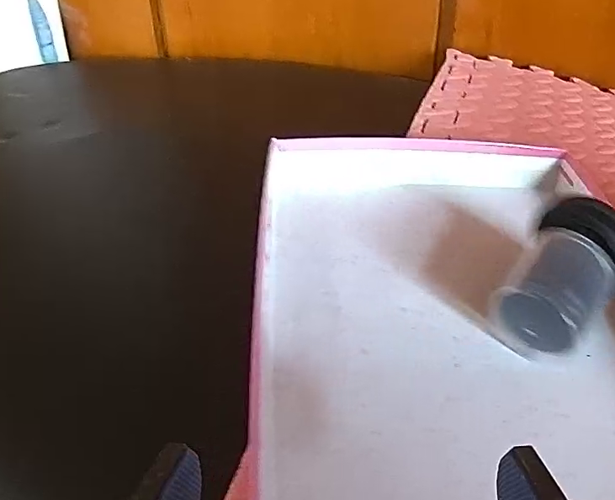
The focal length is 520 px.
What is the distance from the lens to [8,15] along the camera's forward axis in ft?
4.51

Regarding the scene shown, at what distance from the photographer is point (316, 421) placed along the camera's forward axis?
0.19 metres

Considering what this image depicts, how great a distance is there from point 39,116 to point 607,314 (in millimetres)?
609

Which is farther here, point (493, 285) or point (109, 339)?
point (109, 339)

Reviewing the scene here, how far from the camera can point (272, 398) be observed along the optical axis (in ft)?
0.65

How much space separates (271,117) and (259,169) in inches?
3.96

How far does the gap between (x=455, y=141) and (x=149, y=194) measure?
0.752 feet

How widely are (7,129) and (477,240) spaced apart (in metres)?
0.55

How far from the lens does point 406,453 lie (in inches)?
7.08

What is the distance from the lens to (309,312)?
0.769 feet

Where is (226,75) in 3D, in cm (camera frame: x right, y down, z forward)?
(-9.6, -20.6, 58.2)

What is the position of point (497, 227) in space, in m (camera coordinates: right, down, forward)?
(0.108, -0.014, 0.282)

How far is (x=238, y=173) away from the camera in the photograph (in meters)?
0.40

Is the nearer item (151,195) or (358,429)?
(358,429)

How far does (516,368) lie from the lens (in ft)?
0.68

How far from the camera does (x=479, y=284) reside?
0.25 m

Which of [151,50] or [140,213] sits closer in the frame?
[140,213]
